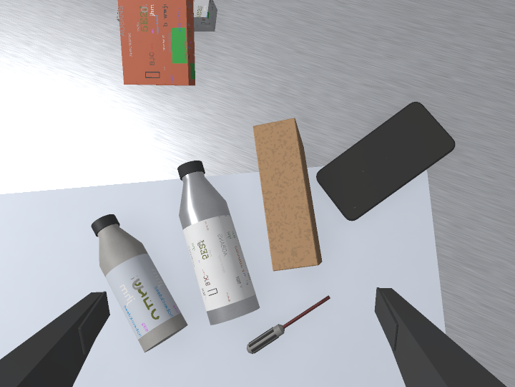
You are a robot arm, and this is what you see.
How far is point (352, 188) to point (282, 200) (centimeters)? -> 12 centimeters
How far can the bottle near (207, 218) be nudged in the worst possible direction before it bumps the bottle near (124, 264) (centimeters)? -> 3 centimeters
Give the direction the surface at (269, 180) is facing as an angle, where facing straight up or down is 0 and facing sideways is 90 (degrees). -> 0°
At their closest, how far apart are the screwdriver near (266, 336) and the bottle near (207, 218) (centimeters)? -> 3 centimeters
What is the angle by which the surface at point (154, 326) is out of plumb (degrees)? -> 75°
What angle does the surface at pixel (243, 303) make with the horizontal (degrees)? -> 42°
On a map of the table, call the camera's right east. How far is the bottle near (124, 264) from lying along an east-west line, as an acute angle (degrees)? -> 57°
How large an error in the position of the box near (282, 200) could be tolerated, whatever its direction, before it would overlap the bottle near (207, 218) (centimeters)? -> 4 centimeters
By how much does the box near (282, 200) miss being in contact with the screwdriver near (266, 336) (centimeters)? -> 4 centimeters
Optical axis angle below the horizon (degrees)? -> 76°
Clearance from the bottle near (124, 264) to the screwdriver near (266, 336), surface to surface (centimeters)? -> 7 centimeters
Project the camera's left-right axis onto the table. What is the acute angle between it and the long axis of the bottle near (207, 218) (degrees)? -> 71°
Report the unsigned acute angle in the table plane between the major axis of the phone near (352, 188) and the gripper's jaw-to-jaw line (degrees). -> 34°
